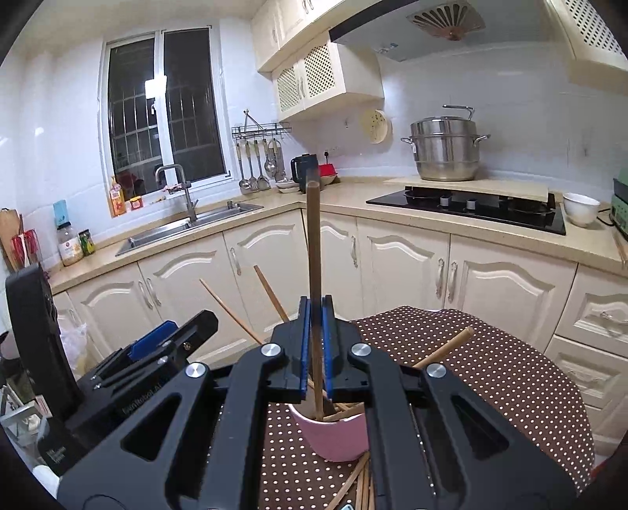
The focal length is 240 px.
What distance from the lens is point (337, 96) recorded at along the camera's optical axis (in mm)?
1159

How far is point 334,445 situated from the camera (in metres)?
0.17

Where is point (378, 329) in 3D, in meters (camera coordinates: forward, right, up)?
(0.398, 0.112, -0.154)

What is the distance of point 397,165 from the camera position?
136.2cm

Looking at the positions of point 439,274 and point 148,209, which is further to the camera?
point 148,209

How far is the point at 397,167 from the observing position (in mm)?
1366

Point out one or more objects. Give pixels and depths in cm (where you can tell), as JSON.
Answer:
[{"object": "long wooden utensil handle", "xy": [314, 251], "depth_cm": 11.2}, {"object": "black hob", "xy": [471, 204], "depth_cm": 63.8}, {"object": "steel pot", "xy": [445, 147], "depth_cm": 75.3}, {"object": "white bowl", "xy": [581, 208]}, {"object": "sink", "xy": [188, 227]}, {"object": "brown polka-dot tablecloth", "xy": [490, 368], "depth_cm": 24.6}]

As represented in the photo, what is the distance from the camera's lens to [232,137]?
1532mm

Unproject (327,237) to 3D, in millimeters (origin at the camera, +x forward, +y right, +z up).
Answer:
(1161, 59, 26)

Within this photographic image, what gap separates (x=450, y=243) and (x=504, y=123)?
0.72 m

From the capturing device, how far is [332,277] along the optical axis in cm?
124.6

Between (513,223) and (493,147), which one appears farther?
(493,147)

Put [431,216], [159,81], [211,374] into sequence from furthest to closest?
[159,81] > [431,216] > [211,374]

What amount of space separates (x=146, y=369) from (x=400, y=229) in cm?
80.8

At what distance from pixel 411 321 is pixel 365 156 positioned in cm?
136.1

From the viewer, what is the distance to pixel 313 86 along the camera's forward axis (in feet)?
4.09

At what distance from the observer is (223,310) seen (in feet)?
3.70

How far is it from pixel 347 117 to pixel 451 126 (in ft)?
3.22
